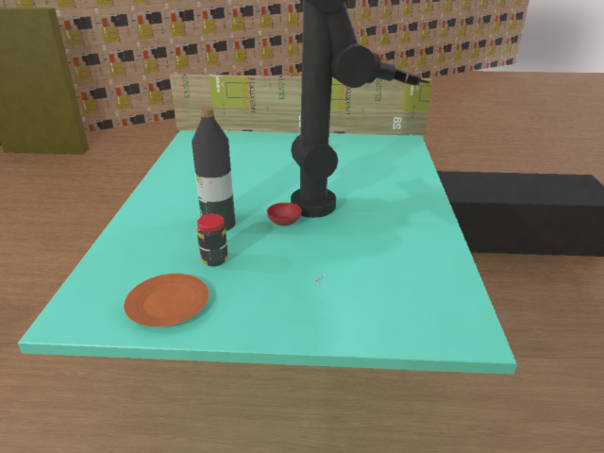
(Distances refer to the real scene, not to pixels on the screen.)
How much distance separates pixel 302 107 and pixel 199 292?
0.515 m

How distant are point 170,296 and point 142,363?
78.5 cm

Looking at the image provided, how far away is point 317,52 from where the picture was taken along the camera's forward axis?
111.9 cm

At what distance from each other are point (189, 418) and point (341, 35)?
1.180 meters

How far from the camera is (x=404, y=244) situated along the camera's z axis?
120.7 cm

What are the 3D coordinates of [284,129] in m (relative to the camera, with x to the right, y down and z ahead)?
(-0.066, -0.368, 1.859)

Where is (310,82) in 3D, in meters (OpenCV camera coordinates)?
(0.021, -0.341, 1.158)

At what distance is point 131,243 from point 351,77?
26.28 inches

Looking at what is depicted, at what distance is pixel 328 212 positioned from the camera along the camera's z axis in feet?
4.345

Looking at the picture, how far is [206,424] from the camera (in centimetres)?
148.6

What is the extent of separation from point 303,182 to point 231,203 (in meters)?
0.201

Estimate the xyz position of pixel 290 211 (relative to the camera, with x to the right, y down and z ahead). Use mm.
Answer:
(-32, -40, 1320)

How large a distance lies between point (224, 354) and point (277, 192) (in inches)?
25.25

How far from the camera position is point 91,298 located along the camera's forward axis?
1032mm

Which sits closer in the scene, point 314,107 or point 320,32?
point 320,32

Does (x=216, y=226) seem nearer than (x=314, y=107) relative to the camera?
Yes

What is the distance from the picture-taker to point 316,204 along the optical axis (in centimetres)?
131.1

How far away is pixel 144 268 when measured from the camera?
1123 mm

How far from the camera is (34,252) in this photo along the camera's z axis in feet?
7.449

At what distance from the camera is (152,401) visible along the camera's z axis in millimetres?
1557
